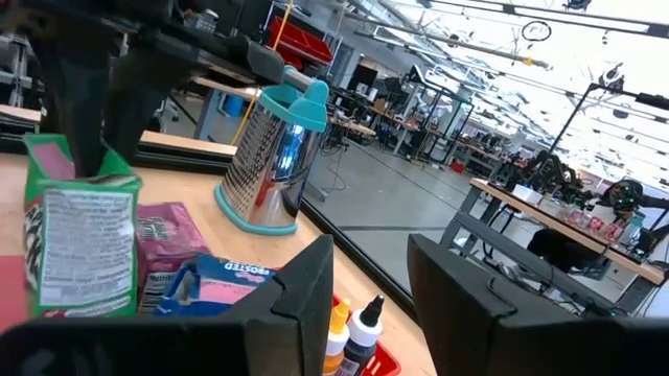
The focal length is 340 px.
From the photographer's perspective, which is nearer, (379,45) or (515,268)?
(515,268)

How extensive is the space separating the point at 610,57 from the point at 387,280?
14.718ft

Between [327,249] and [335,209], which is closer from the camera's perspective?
[327,249]

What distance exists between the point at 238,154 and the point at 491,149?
4.96 m

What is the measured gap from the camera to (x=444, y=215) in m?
4.57

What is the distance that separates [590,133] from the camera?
3.68m

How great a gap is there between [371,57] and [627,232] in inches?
157.46

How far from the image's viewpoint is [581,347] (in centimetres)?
3.9

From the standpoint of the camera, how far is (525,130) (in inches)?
177.36

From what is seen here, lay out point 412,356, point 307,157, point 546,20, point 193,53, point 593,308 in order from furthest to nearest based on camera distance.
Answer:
point 546,20 > point 593,308 > point 307,157 > point 412,356 > point 193,53

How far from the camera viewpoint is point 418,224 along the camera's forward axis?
3.82 meters

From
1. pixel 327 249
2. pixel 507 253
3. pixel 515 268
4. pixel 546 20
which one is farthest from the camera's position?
pixel 546 20

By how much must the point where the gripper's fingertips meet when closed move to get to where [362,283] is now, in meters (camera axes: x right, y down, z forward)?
(0.027, 0.124, 0.403)

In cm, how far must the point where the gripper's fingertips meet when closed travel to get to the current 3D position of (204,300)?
12.1

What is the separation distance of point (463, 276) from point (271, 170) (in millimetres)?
458

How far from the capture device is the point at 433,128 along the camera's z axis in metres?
5.50

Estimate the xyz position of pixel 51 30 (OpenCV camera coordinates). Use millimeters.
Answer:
(-117, -65, 136)

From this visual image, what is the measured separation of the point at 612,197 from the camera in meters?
2.65

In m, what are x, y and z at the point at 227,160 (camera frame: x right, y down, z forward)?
(-0.226, -0.061, 0.688)

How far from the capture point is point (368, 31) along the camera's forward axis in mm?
5139

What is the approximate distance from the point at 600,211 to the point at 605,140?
1385 millimetres

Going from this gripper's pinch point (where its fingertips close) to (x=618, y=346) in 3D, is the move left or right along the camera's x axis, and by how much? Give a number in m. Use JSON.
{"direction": "right", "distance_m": 0.019}

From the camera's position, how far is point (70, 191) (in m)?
0.14

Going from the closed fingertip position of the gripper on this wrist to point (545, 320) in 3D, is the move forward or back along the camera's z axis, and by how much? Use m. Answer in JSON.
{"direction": "back", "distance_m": 0.054}

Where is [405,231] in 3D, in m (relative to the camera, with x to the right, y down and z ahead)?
(0.692, 0.424, 3.452)

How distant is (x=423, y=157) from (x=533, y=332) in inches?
226.95

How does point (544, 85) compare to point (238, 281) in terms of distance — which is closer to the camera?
point (238, 281)
